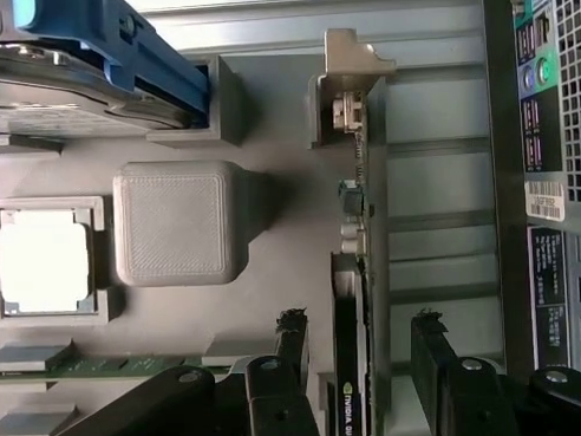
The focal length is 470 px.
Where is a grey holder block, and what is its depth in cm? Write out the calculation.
Pixel: (189, 216)
Edge pixels: (190, 162), (194, 285)
Span in pixels = sqrt((194 - 190)^2 + (285 - 162)^2) = 123 px
Physical span: about 2.8 cm
Depth = focal length * physical span / span in pixels = 470 * 2.8 / 123 = 10.7 cm
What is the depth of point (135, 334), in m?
0.245
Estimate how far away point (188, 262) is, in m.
0.105
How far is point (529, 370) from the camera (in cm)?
24.0
